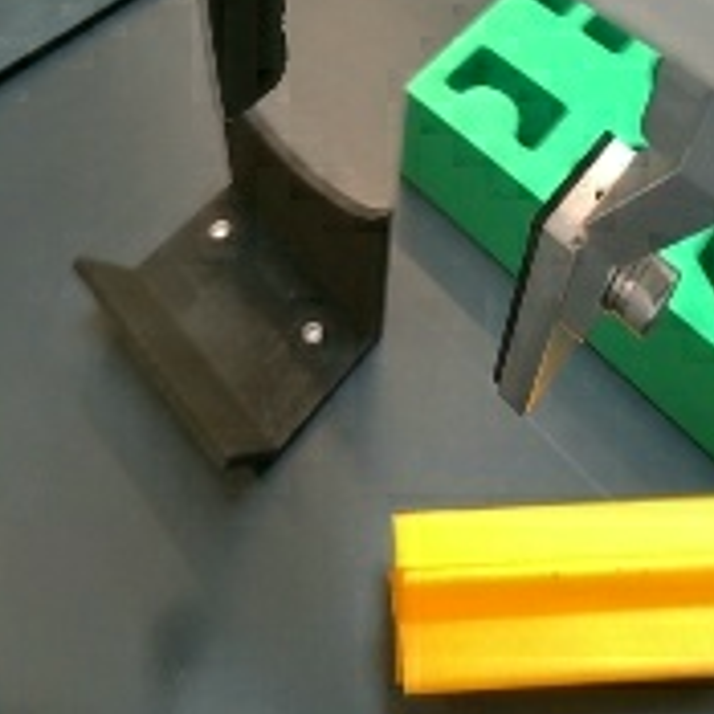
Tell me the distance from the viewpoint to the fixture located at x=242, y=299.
14 in
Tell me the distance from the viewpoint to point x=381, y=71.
17 in
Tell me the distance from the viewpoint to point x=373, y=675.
11 in
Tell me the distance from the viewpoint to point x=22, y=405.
13 in
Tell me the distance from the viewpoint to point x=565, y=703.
11 in
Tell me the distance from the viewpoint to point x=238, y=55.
6 in
